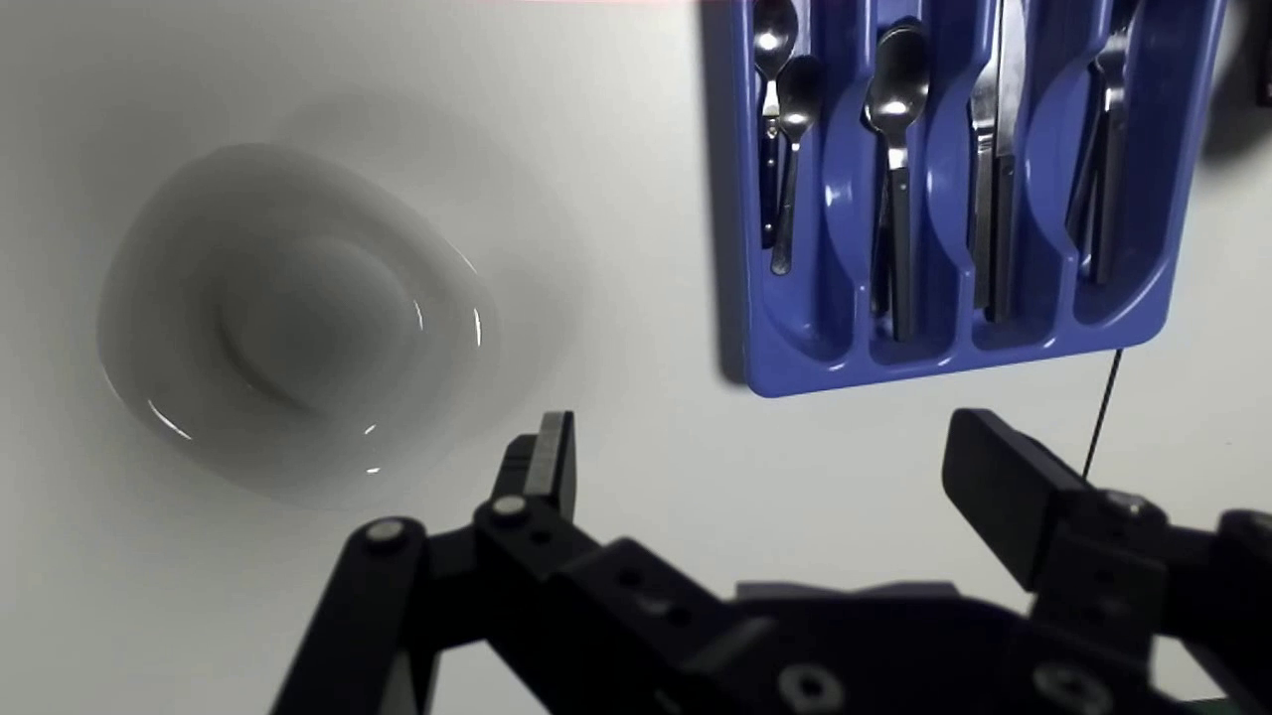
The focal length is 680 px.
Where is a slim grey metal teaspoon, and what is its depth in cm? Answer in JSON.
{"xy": [791, 158], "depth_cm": 42.3}
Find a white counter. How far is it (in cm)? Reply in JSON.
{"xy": [636, 247], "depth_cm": 44.2}
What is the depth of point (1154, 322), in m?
0.455
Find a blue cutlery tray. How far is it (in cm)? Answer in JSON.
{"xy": [809, 383], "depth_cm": 43.6}
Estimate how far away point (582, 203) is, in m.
0.428
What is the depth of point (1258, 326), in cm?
52.1
